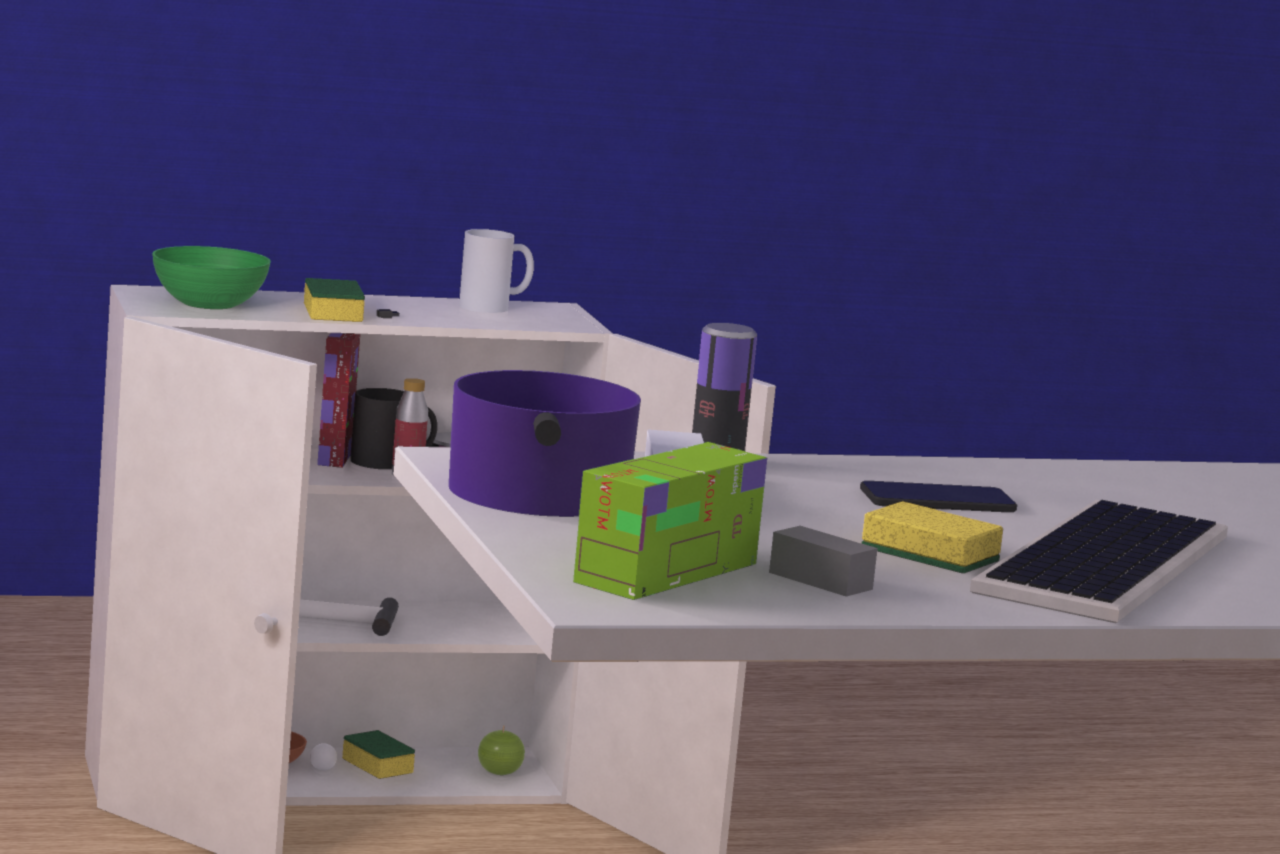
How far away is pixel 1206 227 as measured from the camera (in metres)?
5.691

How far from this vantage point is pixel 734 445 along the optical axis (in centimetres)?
293.6

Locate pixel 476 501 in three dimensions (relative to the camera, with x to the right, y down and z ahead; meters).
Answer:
(-0.146, 0.066, 2.723)

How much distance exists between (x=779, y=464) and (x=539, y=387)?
0.276 metres

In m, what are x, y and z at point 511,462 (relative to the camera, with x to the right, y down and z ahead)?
(-0.113, 0.031, 2.697)

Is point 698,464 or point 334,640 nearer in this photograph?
point 698,464

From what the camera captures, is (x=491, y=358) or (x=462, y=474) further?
(x=491, y=358)

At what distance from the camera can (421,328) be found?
427.7cm

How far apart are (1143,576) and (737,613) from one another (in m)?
0.392

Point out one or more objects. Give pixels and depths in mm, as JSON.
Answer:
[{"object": "keyboard", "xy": [1101, 560], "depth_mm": 2668}, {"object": "phone", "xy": [939, 496], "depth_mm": 2879}]

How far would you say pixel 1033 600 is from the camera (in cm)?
256.4

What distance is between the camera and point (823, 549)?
8.370 feet

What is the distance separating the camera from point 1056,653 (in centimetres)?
251.9

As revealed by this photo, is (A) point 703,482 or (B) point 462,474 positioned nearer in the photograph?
(A) point 703,482

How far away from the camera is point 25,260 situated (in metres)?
5.129

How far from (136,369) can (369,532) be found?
1.783 feet

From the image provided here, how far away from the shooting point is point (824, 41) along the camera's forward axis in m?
5.406

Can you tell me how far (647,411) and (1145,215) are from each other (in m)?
1.680
